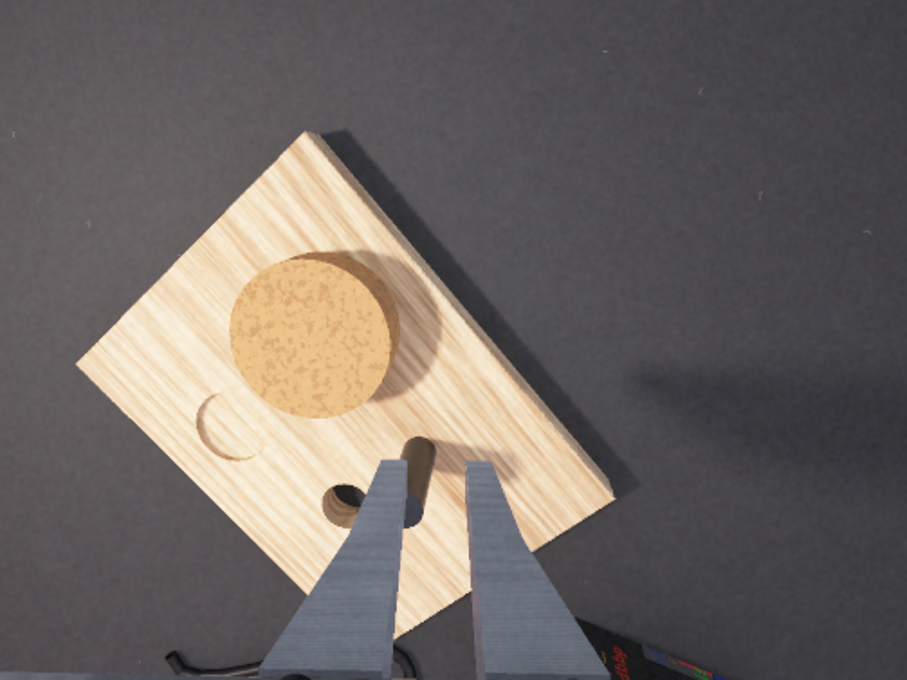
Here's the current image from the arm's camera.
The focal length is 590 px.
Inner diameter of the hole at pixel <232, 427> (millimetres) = 29
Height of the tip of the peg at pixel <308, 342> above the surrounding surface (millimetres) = 20
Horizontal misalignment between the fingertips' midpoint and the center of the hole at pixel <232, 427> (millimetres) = 88
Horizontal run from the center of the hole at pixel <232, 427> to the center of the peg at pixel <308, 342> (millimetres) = 56
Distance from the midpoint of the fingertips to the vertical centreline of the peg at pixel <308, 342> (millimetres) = 49
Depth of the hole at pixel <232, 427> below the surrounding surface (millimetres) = 3
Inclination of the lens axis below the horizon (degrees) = 74
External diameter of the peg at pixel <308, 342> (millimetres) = 53
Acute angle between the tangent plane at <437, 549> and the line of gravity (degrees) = 90
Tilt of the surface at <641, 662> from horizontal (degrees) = 90
